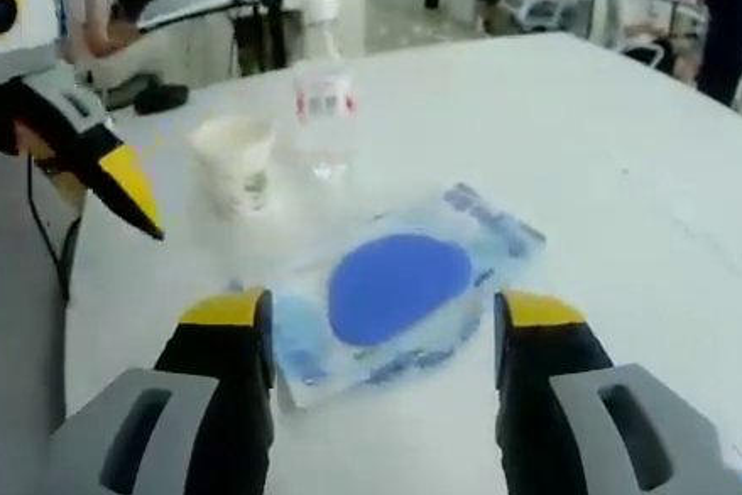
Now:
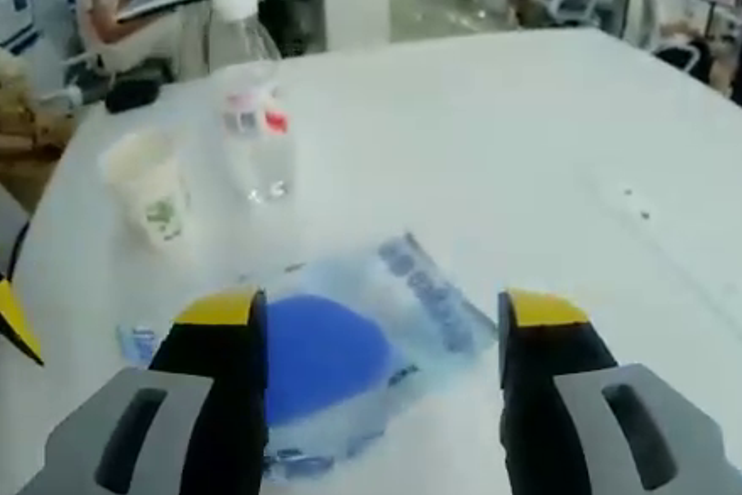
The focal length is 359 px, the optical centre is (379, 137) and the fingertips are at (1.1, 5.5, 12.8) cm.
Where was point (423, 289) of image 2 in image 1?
[483, 217]
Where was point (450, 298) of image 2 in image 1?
[505, 219]
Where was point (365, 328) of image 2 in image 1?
[448, 249]
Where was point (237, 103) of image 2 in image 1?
[320, 89]
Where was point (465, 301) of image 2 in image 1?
[518, 222]
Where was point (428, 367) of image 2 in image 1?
[500, 270]
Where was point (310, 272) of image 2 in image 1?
[392, 218]
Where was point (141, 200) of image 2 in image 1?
[243, 170]
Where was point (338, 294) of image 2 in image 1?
[421, 229]
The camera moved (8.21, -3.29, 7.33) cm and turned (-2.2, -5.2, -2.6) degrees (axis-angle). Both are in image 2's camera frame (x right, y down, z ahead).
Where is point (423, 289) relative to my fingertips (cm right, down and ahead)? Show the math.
Match in image 1: (483, 217)
Lens distortion: small
With the camera's turn undone = (483, 217) rotated by (2.2, 5.2, 2.6) degrees = (515, 210)
Parallax in x = 515 − 423 = 92 px
Pixels from centre = 515 − 379 = 136 px
Depth = (focal length × move right − pixels from centre × move ahead) ÷ parallax = (359 × 8.21 − 136 × 7.33) ÷ 92 = (2947.39 − 996.88) ÷ 92 = 1950.51 ÷ 92 = 21.2 cm
Right of the camera ≈ 2.8 cm
Down from the camera ≈ 9.6 cm
Offset = (right, down, depth) − fingertips = (2.8, 9.6, 21.2) − (1.1, 5.5, 12.8) = (1.7, 4.1, 8.4) cm
Between the fingers? no
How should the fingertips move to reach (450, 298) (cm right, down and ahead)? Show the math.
Match in image 1: (505, 219)
Lens distortion: noticeable, but triangulation still works here
With the camera's turn undone = (505, 219) rotated by (2.2, 5.2, 2.6) degrees = (538, 214)
Parallax in x = 538 − 450 = 88 px
Pixels from centre = 538 − 379 = 159 px
Depth = (focal length × move right − pixels from centre × move ahead) ÷ parallax = (359 × 8.21 − 159 × 7.33) ÷ 88 = (2947.39 − 1165.47) ÷ 88 = 1781.92 ÷ 88 = 20.2 cm
Right of the camera ≈ 4.4 cm
Down from the camera ≈ 9.9 cm
Offset = (right, down, depth) − fingertips = (4.4, 9.9, 20.2) − (1.1, 5.5, 12.8) = (3.3, 4.4, 7.4) cm
Between the fingers? no
